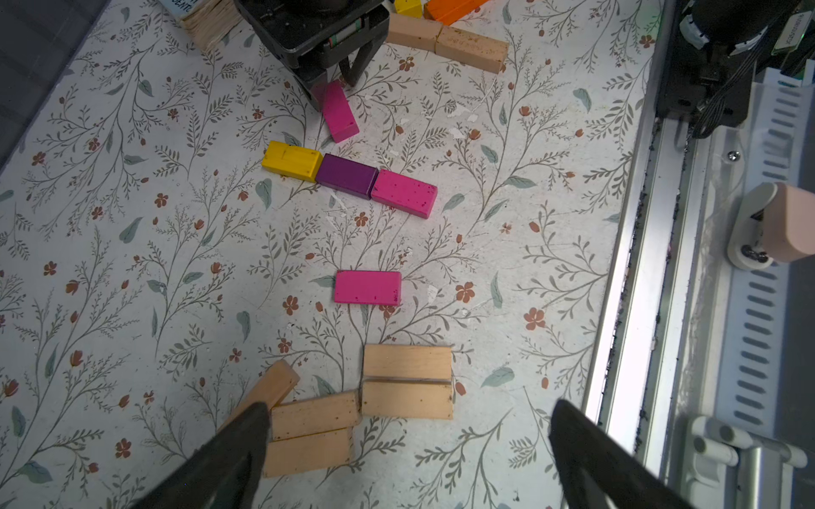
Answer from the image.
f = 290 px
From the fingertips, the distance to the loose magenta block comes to 6.6 inches.
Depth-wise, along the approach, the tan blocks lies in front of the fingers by 4.1 inches.
